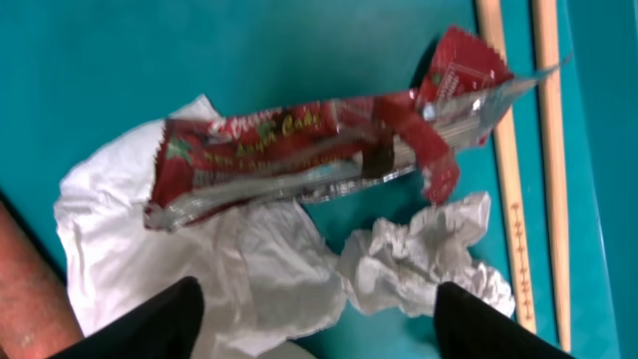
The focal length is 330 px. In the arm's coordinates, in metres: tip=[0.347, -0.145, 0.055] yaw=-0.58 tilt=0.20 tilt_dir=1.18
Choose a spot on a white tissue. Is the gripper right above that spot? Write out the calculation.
White tissue: pixel (400, 259)
Where the gripper would land: (322, 222)
Gap right in the image ≈ 0.033 m
Gap up in the image ≈ -0.010 m
Image right, in the arm's axes = (cos(yaw), sin(yaw)) = (cos(-0.58), sin(-0.58)) = (0.836, -0.548)
Image up, in the arm's axes = (-sin(yaw), cos(yaw)) = (0.548, 0.836)
Move = gap right · image right + gap up · image up = 0.033 · (0.836, -0.548) + (-0.010) · (0.548, 0.836) = (0.022, -0.026) m
New position = tip + move = (0.347, -0.145) + (0.022, -0.026) = (0.369, -0.171) m
Length of the move = √(0.022² + (-0.026)²) = 0.034 m
Lined up (within 0.02 m)? 0.034 ≥ 0.02, so no
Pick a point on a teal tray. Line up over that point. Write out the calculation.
Teal tray: pixel (110, 60)
Where the gripper would land: (322, 222)
Gap right in the image ≈ -0.090 m
Gap up in the image ≈ 0.070 m
Image right, in the arm's axes = (cos(yaw), sin(yaw)) = (cos(-0.58), sin(-0.58)) = (0.836, -0.548)
Image up, in the arm's axes = (-sin(yaw), cos(yaw)) = (0.548, 0.836)
Move = gap right · image right + gap up · image up = -0.090 · (0.836, -0.548) + 0.070 · (0.548, 0.836) = (-0.037, 0.108) m
New position = tip + move = (0.347, -0.145) + (-0.037, 0.108) = (0.310, -0.037) m
Length of the move = √((-0.037)² + 0.108²) = 0.114 m
Lined up before moving (within 0.02 m)? 0.114 ≥ 0.02, so no
